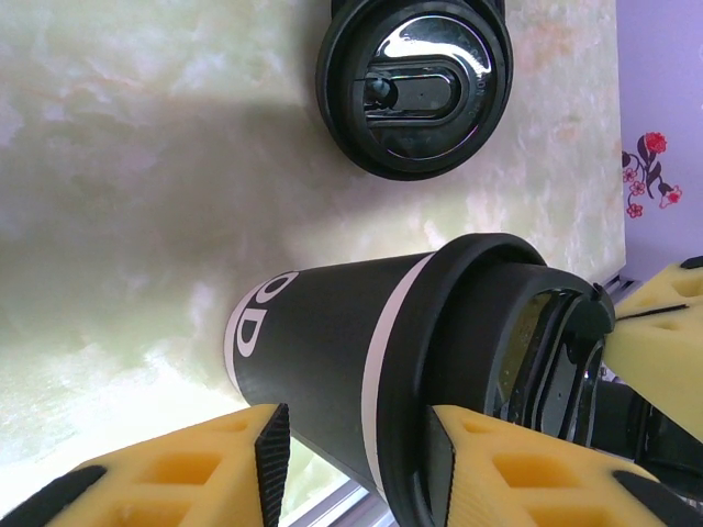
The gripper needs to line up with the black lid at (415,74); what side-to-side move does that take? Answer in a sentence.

The lateral shift required before the jaws line up with the black lid at (415,74) is 0.023 m right.

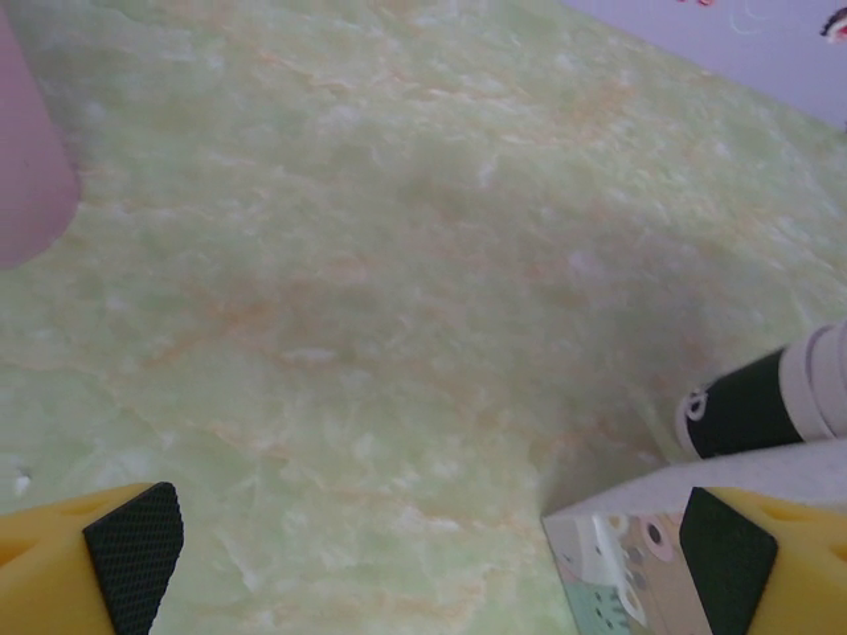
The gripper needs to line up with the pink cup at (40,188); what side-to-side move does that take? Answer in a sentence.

The lateral shift required before the jaws line up with the pink cup at (40,188) is 0.197 m left.

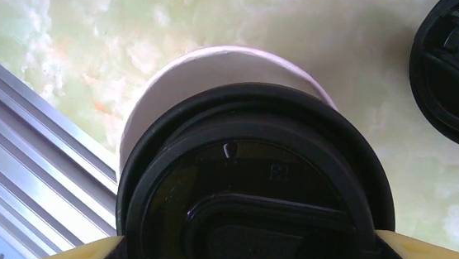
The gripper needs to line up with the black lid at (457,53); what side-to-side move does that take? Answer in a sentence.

The lateral shift required before the jaws line up with the black lid at (457,53) is 0.100 m right.

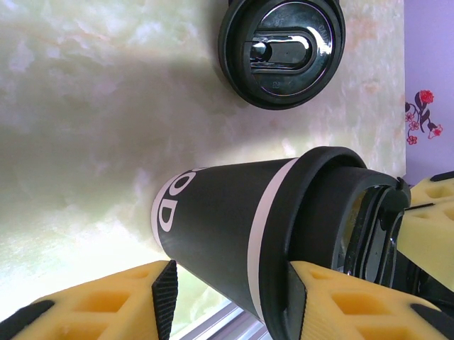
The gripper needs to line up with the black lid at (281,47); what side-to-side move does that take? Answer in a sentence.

The lateral shift required before the jaws line up with the black lid at (281,47) is 0.032 m right.

